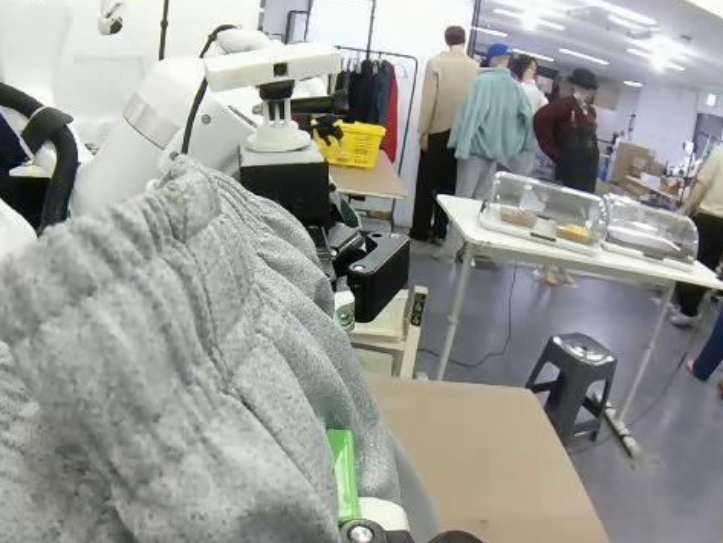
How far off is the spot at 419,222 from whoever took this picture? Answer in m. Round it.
About 4.5 metres from the camera.
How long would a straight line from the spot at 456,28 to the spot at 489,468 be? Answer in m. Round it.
Approximately 3.9 metres.
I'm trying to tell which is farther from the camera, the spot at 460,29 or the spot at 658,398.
I'd go with the spot at 460,29.
